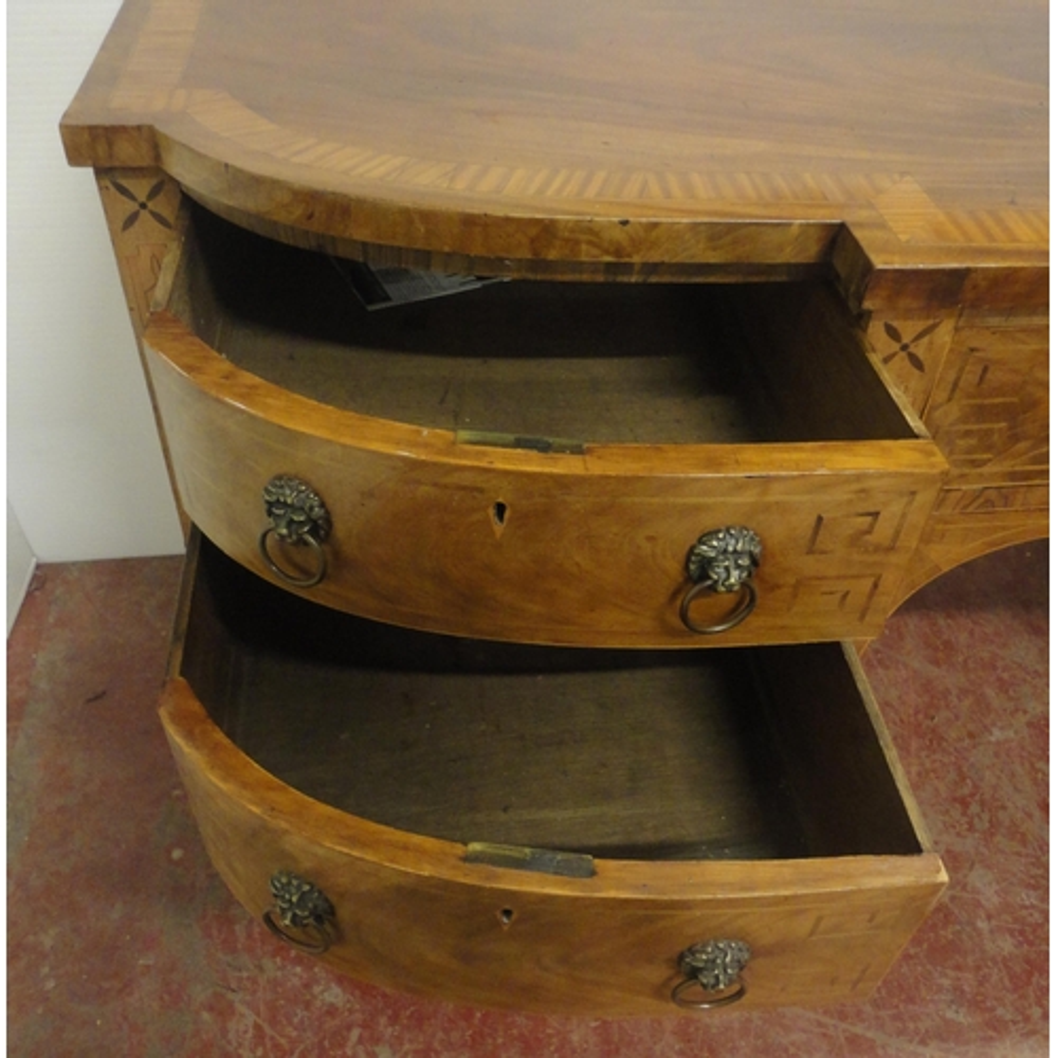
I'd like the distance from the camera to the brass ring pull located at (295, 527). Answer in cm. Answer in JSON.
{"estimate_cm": 82.9}

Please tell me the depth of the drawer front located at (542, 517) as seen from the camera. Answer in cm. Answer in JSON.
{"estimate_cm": 79.8}

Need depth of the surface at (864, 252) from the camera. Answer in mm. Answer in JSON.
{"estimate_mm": 836}

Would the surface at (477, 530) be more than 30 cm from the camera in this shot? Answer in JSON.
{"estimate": true}

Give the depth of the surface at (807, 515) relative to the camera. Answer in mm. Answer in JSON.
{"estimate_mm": 808}

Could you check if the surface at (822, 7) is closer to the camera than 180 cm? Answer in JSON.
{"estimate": true}

